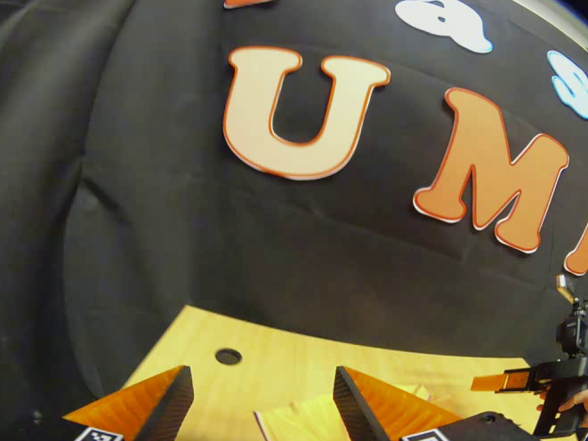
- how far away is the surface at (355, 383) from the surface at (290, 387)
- about 0.408 meters
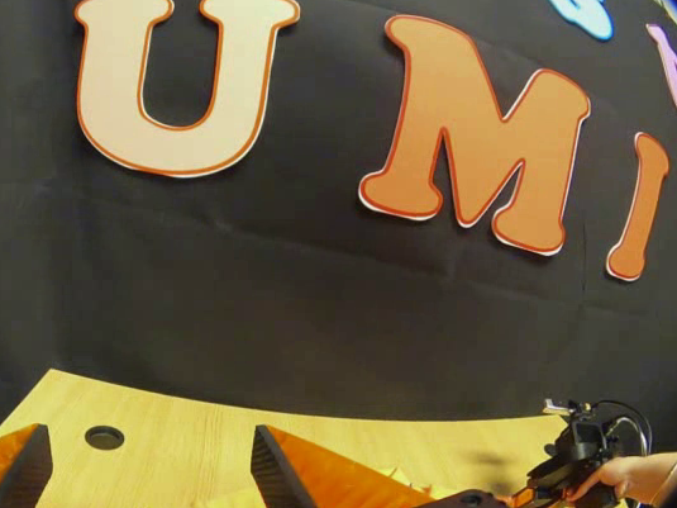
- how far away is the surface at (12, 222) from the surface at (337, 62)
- about 0.530 meters
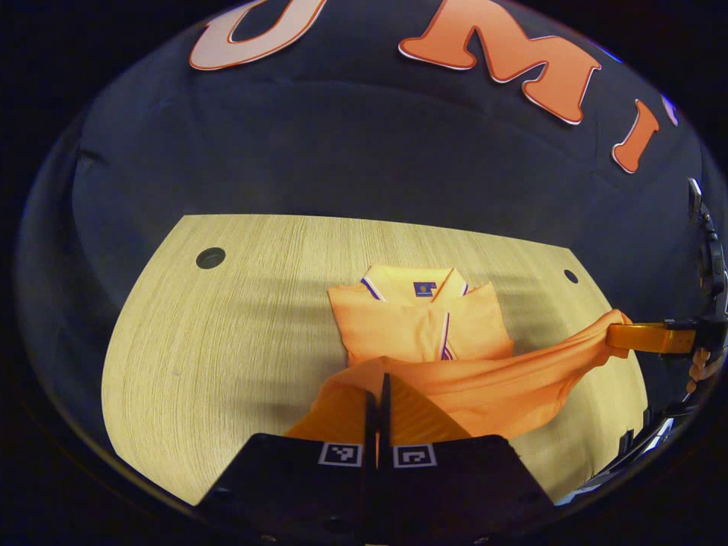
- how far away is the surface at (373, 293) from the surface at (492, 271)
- about 0.272 meters
